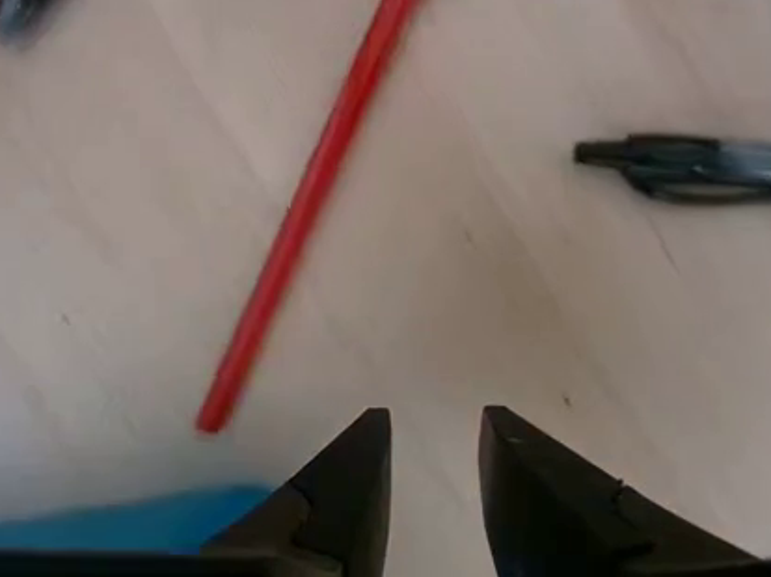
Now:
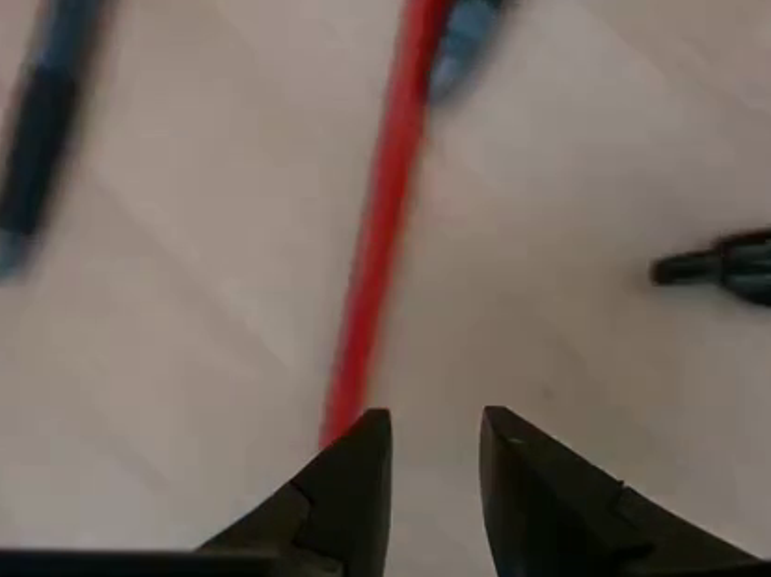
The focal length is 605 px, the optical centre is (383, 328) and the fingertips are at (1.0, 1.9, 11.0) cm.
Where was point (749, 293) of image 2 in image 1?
[642, 181]
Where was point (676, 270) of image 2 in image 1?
[591, 153]
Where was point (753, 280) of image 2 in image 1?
[647, 170]
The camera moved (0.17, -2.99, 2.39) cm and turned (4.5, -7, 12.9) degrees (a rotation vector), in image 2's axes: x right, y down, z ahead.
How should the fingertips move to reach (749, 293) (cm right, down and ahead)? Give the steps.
In image 1: (642, 181)
Lens distortion: small
Without the rotation = (642, 181) rotated by (-4.5, 7, -12.9) degrees = (691, 159)
Shift in y = 159 - 293 = -134 px
Pixels from centre = 159 - 328 = -169 px
Depth = (focal length * move down - pixels from centre * move ahead) / shift = (605 * (-2.99) - (-169) * 2.39) / (-134) = (-1808.95 - (-403.91)) / (-134) = -1405.04 / (-134) = 10.5 cm
Right of the camera = (x - centre x) * depth / focal length = (749 - 383) * 10.5 / 605 = 6.4 cm
Down from the camera = (y - centre y) * depth / focal length = (293 - 328) * 10.5 / 605 = -0.6 cm
From the fingertips = (right, down, depth) - fingertips = (6.4, -0.6, 10.5) - (1.0, 1.9, 11.0) = (5.4, -2.5, -0.5) cm
Would closing now pinch that exact spot? no
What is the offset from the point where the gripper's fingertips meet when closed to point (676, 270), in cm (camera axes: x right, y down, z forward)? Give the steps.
In image 1: (591, 153)
Lens distortion: small
Without the rotation = (591, 153) rotated by (-4.5, 7, -12.9) degrees = (630, 145)
Shift in y = 145 - 270 = -125 px
Pixels from centre = 145 - 328 = -183 px
Depth = (focal length * move down - pixels from centre * move ahead) / shift = (605 * (-2.99) - (-183) * 2.39) / (-125) = (-1808.95 - (-437.37)) / (-125) = -1371.58 / (-125) = 11.0 cm
Right of the camera = (x - centre x) * depth / focal length = (676 - 383) * 11.0 / 605 = 5.3 cm
Down from the camera = (y - centre y) * depth / focal length = (270 - 328) * 11.0 / 605 = -1.1 cm
From the fingertips = (right, down, depth) - fingertips = (5.3, -1.1, 11.0) - (1.0, 1.9, 11.0) = (4.3, -3.0, 0.0) cm
Would closing now pinch that exact spot? no
